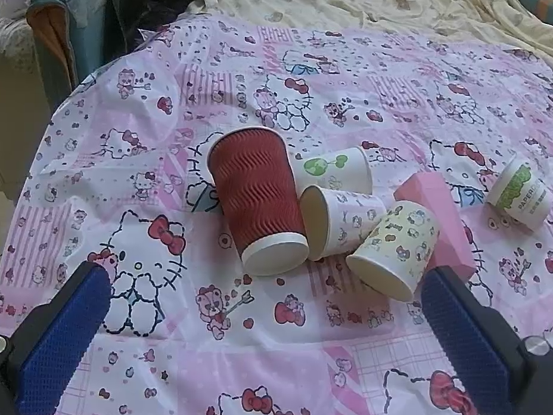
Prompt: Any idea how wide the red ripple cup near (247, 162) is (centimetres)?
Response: 6.8

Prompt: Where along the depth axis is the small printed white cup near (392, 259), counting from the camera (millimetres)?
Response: 270

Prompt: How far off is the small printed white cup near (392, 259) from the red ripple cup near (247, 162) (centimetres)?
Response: 15.7

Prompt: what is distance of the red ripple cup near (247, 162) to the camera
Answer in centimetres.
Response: 34.3

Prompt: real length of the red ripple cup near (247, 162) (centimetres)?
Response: 14.3

